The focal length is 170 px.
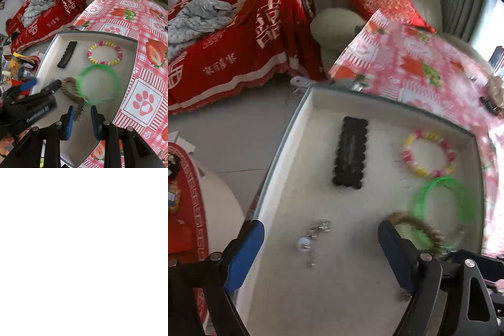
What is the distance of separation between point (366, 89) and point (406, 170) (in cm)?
13.0

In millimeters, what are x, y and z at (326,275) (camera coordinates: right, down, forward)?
(-6, 92, 124)

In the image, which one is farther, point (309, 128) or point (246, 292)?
point (309, 128)

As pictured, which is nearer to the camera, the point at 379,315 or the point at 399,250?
the point at 399,250

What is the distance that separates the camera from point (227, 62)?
625 millimetres

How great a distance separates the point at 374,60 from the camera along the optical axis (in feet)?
0.82

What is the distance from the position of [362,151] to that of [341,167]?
0.03 meters

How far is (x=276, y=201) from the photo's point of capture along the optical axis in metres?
0.14

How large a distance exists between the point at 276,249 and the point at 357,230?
7.5cm

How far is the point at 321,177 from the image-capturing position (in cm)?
15.9

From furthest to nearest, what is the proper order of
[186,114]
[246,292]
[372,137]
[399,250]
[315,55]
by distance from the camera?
[186,114] → [315,55] → [372,137] → [246,292] → [399,250]

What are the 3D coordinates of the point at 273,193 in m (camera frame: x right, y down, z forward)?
(-0.053, 0.021, 0.134)

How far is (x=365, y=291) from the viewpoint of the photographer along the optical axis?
4.65 inches

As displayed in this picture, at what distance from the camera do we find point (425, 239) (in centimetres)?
12.9

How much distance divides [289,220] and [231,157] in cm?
80.6

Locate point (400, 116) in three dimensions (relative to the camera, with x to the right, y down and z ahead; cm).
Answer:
(7.2, -5.8, 17.3)

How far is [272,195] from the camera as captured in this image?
133mm

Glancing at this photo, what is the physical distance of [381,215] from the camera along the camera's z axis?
14.5 centimetres

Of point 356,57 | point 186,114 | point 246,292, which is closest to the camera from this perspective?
point 246,292

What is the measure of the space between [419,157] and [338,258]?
0.13 m

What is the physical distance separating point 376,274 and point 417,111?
0.554ft

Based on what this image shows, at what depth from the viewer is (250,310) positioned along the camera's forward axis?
0.10 metres

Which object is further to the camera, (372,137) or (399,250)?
(372,137)
